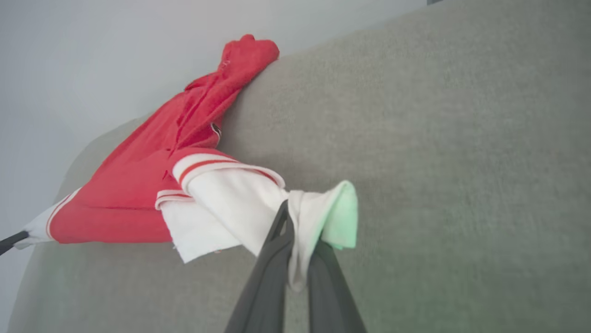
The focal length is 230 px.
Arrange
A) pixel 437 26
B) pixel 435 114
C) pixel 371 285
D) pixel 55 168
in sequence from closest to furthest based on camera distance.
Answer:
pixel 371 285 < pixel 435 114 < pixel 437 26 < pixel 55 168

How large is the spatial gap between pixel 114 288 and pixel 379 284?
0.889 ft

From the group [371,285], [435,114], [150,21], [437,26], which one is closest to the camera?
[371,285]

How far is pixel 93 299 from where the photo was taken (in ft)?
0.809

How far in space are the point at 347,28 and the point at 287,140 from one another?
37.8 cm

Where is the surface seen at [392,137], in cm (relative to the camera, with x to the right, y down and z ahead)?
(7.7, -2.2, 17.8)

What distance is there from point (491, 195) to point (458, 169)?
24 millimetres

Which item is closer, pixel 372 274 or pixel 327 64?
pixel 372 274

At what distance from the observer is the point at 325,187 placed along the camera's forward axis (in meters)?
0.181

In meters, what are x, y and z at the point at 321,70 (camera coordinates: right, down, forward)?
(0.030, -0.106, 0.250)

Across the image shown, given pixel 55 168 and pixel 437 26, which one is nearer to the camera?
pixel 437 26

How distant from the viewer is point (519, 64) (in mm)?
166

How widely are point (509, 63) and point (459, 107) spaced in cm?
5.7

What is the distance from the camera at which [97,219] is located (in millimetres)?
243

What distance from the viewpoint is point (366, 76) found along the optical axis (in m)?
0.219

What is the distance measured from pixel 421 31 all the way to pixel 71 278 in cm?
50.9

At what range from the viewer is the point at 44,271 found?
0.328 meters

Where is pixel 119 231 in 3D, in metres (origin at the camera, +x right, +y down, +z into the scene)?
(-0.185, 0.070, 0.236)

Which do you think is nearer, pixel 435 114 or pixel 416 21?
pixel 435 114

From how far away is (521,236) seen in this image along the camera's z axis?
0.403 feet

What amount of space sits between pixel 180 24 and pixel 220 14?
0.297 ft

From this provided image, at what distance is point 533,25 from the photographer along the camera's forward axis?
177mm

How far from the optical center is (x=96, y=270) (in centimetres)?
26.4
